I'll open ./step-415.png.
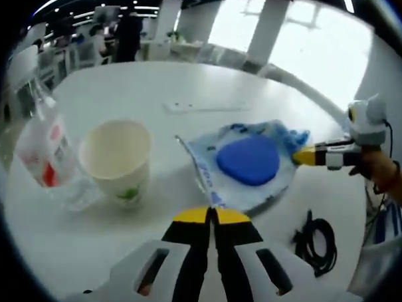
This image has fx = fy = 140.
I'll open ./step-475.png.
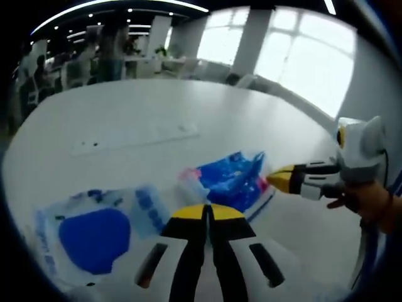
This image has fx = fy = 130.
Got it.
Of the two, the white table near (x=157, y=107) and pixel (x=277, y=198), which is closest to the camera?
Pixel (x=277, y=198)
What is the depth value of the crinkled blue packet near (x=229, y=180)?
~0.5 feet
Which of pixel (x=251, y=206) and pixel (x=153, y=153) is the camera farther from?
Pixel (x=153, y=153)
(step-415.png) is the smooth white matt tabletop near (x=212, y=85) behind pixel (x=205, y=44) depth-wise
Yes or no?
No
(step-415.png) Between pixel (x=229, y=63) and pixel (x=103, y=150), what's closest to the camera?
Pixel (x=103, y=150)
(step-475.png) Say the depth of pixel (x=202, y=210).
~0.3 feet
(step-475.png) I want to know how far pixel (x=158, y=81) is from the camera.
~2.0 feet
